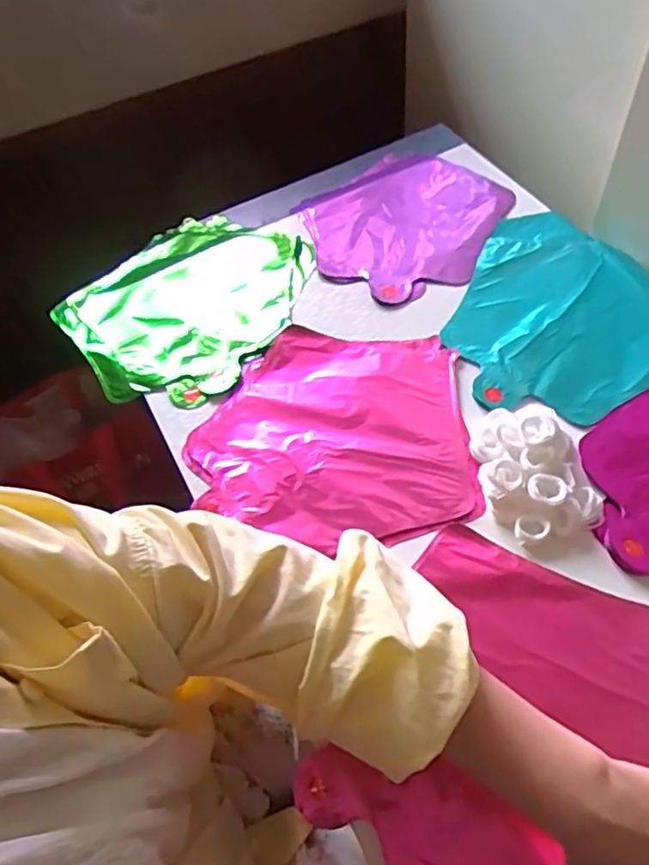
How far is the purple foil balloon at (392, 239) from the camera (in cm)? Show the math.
Endpoints: (316, 263), (514, 194)
True size ≈ 23.3 cm
Size in the image = √((514 - 316)² + (263 - 194)²) = 210 px
Focal length ≈ 610 px
Distance = focal length · true size / size in the image = 610 · 23.3 / 210 = 67.7 cm
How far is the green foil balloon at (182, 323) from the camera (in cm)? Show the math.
Endpoints: (98, 382), (308, 240)
True size ≈ 26.8 cm
Size in the image = √((308 - 98)² + (382 - 240)²) = 254 px
Distance = focal length · true size / size in the image = 610 · 26.8 / 254 = 64.4 cm
